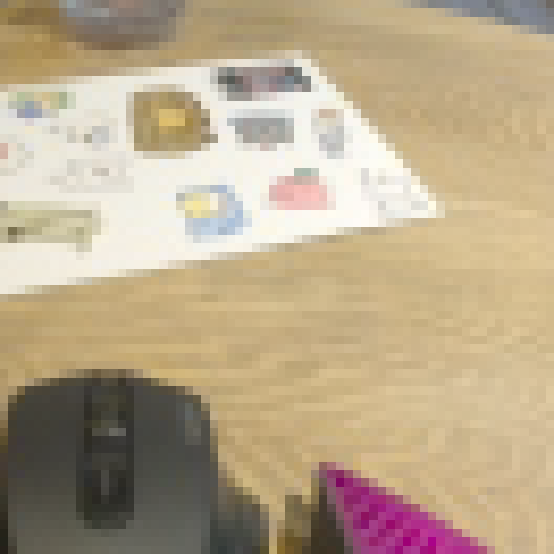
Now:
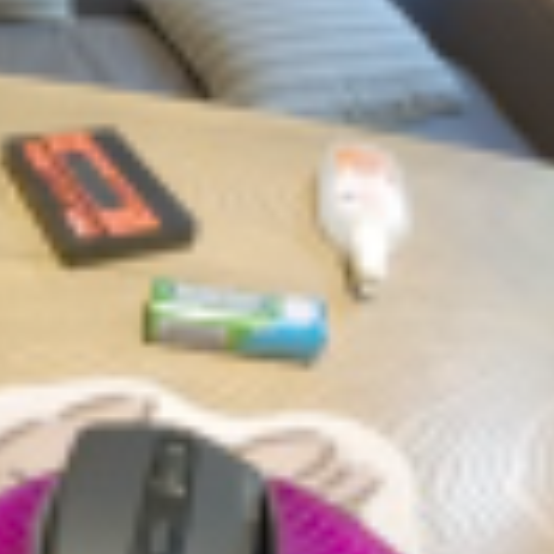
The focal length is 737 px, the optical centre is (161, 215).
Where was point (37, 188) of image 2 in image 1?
out of view
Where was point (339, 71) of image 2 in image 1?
out of view
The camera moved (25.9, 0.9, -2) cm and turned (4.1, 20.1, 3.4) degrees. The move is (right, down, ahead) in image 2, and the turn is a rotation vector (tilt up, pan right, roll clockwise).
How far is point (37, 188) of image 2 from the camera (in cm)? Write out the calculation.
Same point in image 1: out of view, so can't triangulate
Depth ≈ 42.8 cm
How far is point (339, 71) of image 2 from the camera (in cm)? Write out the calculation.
Same point in image 1: out of view, so can't triangulate
Depth ≈ 116.7 cm
